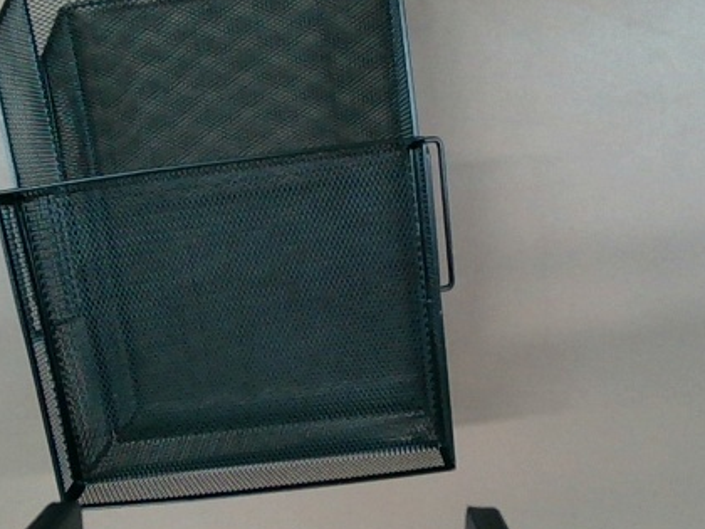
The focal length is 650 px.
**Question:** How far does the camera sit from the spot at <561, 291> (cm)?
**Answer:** 53.2cm

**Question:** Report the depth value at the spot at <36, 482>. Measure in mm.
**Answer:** 547mm

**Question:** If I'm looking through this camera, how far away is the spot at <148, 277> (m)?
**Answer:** 0.512m

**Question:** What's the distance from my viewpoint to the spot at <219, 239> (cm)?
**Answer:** 50.9cm

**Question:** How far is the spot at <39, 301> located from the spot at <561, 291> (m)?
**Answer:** 0.388m

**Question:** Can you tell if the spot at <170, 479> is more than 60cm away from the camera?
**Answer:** No

